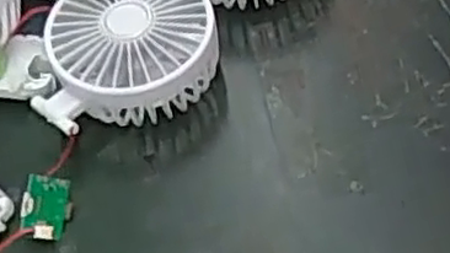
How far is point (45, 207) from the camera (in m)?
0.406
